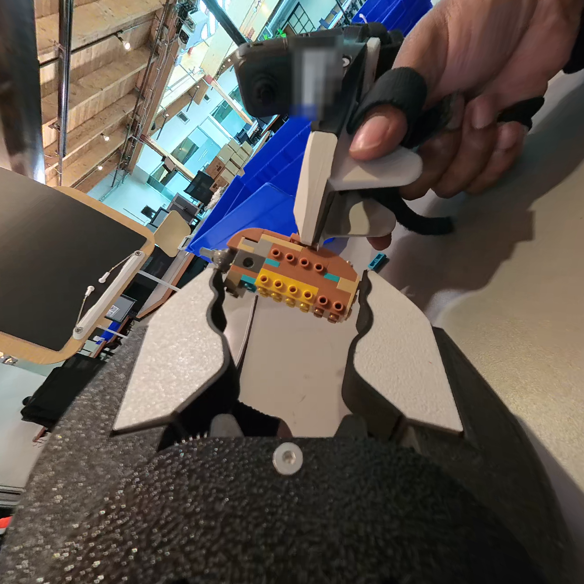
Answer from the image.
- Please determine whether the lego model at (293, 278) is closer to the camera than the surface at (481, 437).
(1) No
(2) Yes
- 1
